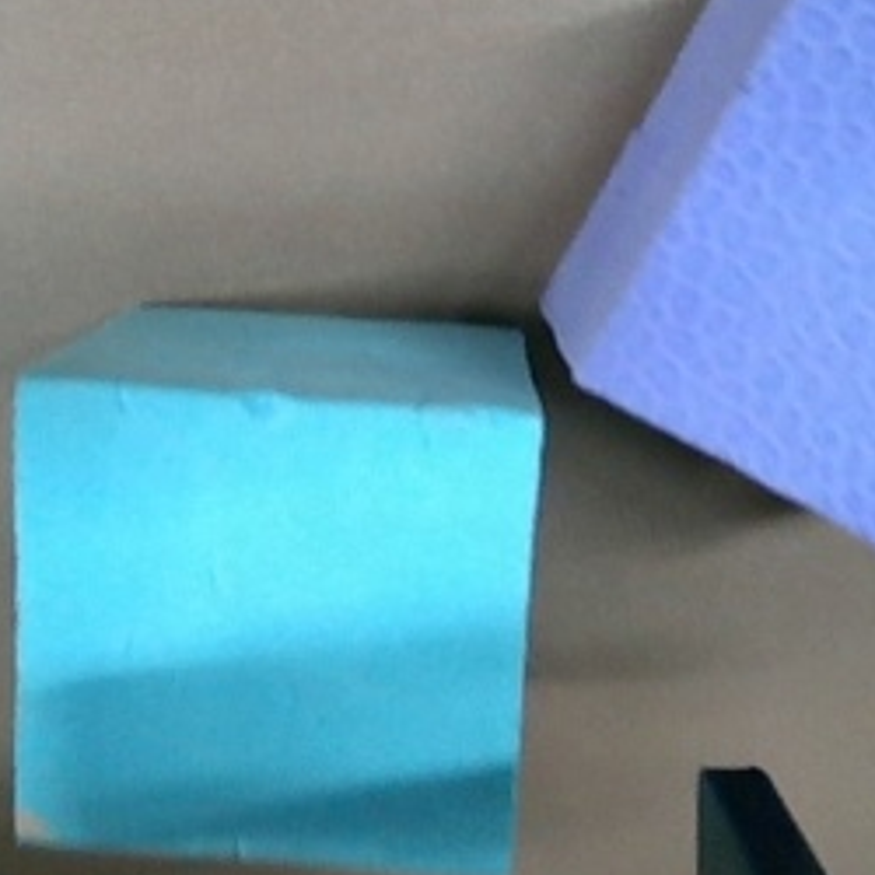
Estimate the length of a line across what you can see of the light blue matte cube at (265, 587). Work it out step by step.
True span ~ 6.0 cm
Endpoints: (20, 570), (527, 606)
Span in pixels = sqrt((527 - 20)**2 + (606 - 570)**2) = 508 px
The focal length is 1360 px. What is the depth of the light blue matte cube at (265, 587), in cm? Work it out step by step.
Depth = focal length * true span / span in pixels = 1360 * 6.0 / 508 = 16.1 cm
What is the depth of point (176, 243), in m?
0.211
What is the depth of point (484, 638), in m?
0.158
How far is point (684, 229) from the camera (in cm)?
14.6
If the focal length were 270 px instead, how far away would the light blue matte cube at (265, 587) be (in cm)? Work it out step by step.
Depth = focal length * true span / span in pixels = 270 * 6.0 / 508 = 3.2 cm
